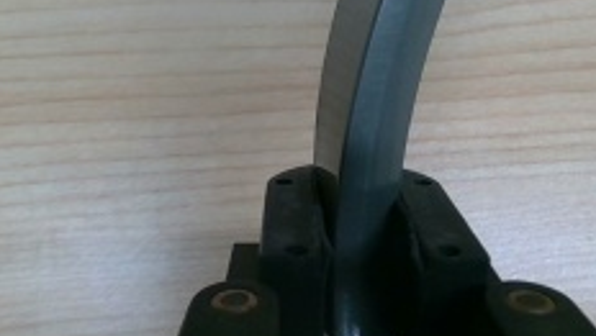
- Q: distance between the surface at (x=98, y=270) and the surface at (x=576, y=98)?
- 14.3 cm
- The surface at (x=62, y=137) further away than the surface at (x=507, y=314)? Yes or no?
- yes
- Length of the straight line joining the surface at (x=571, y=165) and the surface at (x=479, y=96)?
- 3.6 cm
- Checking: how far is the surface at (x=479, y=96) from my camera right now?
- 15.7 cm
